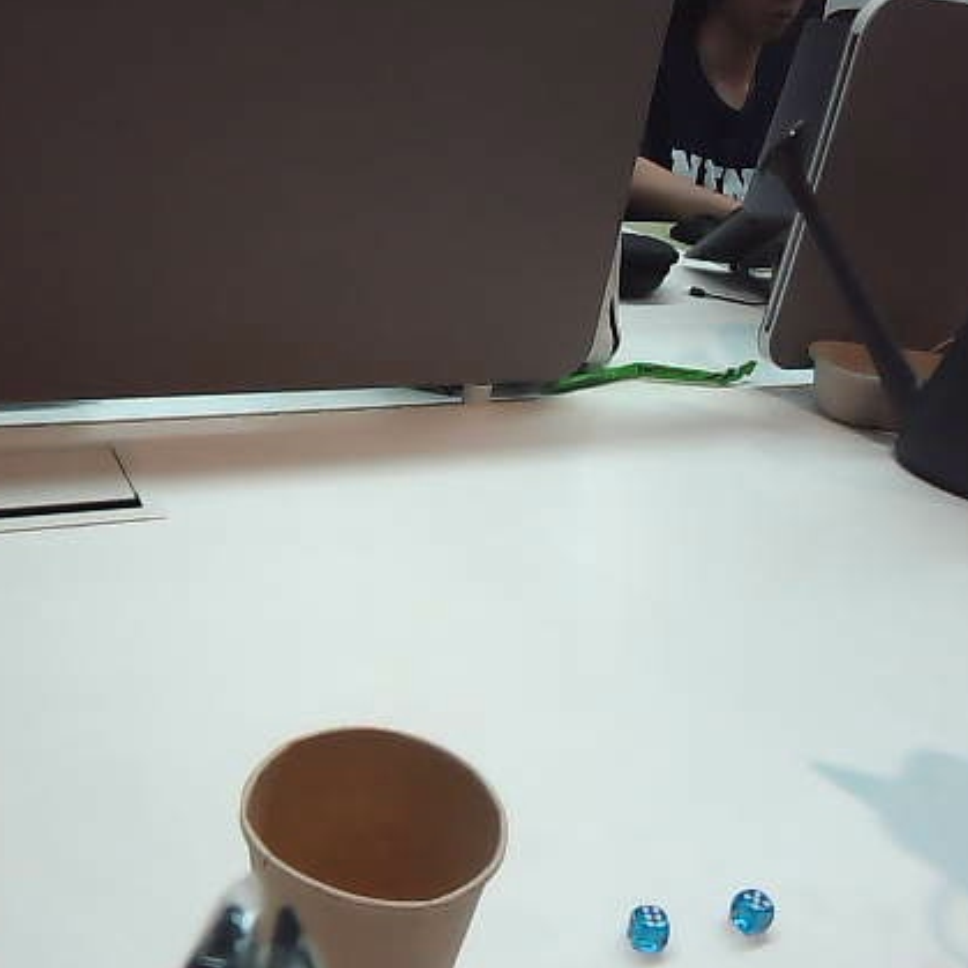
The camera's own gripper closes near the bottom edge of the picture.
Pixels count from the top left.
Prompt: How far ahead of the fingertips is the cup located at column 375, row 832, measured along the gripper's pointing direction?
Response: 18.9 cm.

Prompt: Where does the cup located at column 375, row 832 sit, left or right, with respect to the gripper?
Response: Right.

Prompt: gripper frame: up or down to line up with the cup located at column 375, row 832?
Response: Down.

